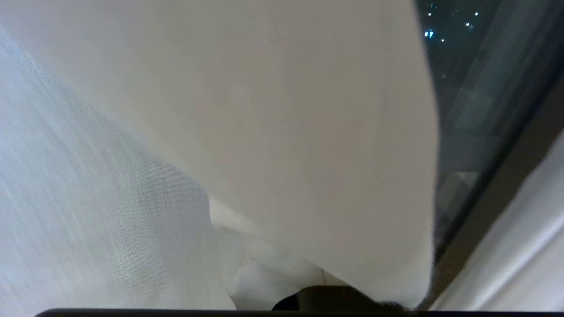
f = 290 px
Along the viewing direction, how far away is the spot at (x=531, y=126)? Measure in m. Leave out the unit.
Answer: 0.469
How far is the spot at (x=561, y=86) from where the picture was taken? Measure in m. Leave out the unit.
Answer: 0.430
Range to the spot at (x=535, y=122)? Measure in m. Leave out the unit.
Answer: 0.465
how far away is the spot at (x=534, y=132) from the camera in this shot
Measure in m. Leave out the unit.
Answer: 0.478
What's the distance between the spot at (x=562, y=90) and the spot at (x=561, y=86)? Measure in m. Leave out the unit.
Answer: 0.008
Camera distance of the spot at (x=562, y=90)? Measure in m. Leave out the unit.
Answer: 0.434
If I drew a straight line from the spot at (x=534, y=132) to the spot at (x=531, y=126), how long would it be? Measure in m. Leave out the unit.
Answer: 0.018
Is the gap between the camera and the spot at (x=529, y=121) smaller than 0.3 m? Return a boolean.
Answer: False
